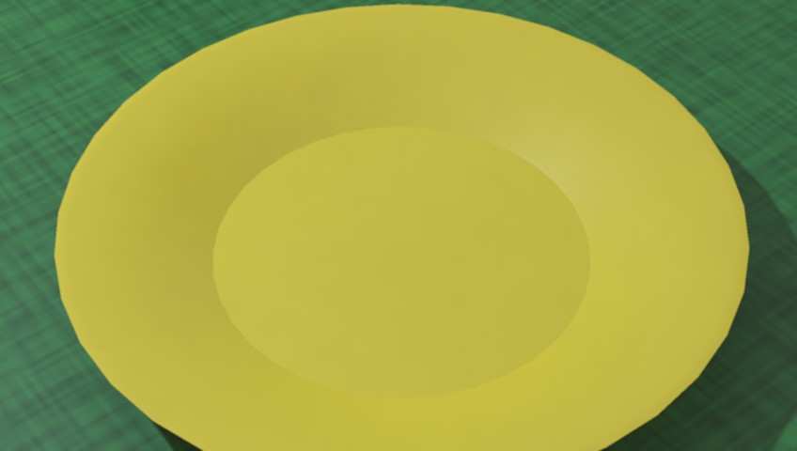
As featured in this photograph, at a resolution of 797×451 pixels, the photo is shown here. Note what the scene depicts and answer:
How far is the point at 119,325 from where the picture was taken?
34.6 cm

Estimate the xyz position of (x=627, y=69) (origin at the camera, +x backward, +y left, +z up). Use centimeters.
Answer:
(-40.8, -6.3, 4.3)

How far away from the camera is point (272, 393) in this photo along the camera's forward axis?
34.0 centimetres

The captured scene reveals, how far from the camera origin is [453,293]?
368 millimetres

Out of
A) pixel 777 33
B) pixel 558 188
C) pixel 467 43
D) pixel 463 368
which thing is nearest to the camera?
pixel 463 368

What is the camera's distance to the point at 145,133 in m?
0.394

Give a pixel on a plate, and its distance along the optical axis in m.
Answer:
(401,239), 0.382 m

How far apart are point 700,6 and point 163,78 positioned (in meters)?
0.169

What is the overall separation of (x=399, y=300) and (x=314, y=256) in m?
0.026

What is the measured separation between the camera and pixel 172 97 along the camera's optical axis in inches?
15.87

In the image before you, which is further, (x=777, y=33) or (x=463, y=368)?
(x=777, y=33)

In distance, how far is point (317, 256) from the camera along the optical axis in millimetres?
378

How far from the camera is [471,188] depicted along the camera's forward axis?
1.297ft

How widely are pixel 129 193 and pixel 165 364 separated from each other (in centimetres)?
5.9

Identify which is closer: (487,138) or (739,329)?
(739,329)

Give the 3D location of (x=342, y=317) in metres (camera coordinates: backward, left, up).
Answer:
(-0.363, 0.014, -0.022)

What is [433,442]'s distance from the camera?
325 mm
